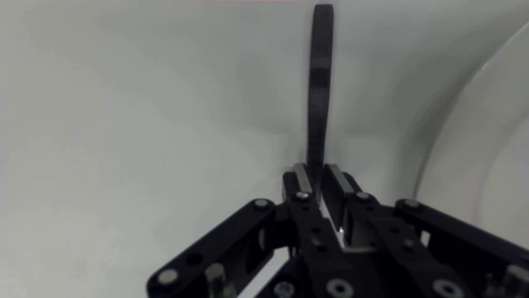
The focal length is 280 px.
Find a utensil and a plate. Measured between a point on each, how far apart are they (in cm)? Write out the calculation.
Utensil: pixel (320, 82), depth ~ 15.2 cm
Plate: pixel (462, 137), depth ~ 13.9 cm
Offset across the image ~ 7.3 cm
Depth offset = 15.2 - 13.9 = 1.3 cm
Straight-line distance = sqrt(offset across the image**2 + depth offset**2) = sqrt(7.3**2 + 1.3**2) = 7.4 cm
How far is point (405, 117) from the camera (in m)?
0.158
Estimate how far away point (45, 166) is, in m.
0.175
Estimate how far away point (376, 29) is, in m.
0.149
